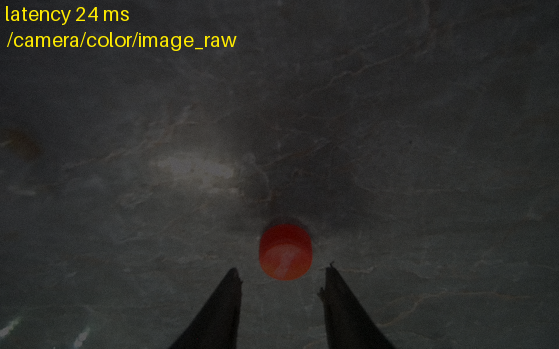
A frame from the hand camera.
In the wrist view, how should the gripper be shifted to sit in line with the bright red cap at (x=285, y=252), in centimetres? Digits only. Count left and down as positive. [-0.2, -0.8]
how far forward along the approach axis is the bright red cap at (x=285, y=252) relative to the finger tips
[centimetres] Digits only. 0.9
